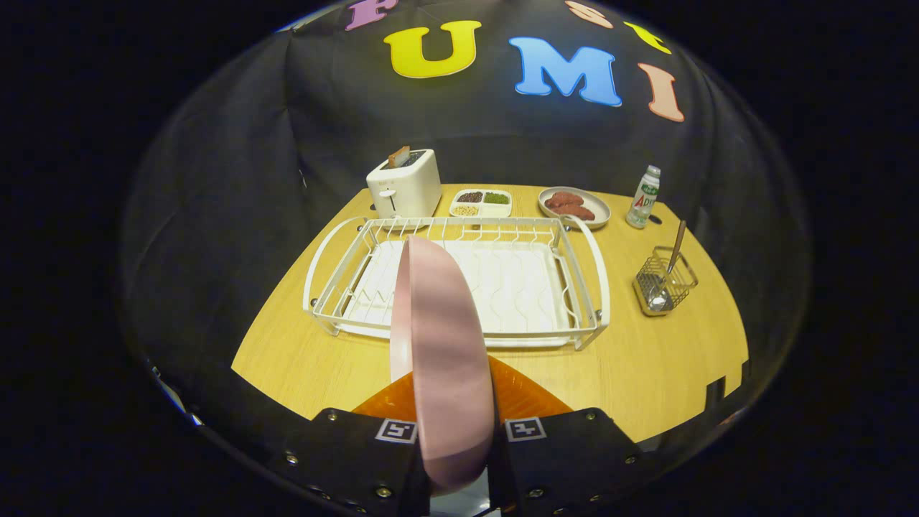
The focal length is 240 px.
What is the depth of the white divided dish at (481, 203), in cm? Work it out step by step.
Physical span ≈ 16.4 cm
Opposite edges: (451, 203), (512, 203)
Span in the image = 512 - 451 = 61 px
Distance from the camera = focal length * physical span / span in the image = 240 * 16.4 / 61 = 64.5 cm
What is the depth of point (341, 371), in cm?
28.7
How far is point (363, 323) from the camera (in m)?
0.284
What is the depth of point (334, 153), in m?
0.706
